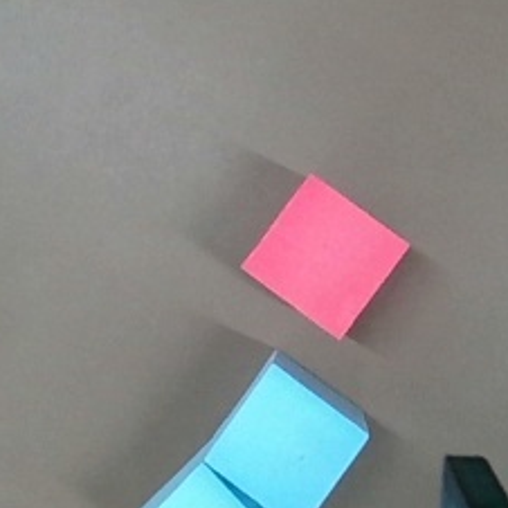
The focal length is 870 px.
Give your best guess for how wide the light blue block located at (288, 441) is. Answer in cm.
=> Around 6.2 cm
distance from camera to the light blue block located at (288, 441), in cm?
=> Around 43.1 cm
